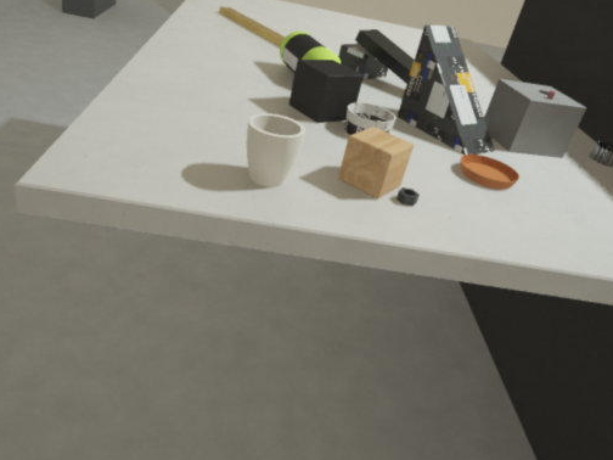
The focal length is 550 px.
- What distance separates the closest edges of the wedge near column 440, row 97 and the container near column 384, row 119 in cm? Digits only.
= 7
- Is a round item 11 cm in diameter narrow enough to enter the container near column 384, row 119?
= Nope
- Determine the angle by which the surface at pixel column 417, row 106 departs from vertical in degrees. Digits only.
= 0
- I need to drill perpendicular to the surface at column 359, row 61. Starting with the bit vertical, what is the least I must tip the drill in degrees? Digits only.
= 90
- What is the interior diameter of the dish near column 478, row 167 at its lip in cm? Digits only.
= 7
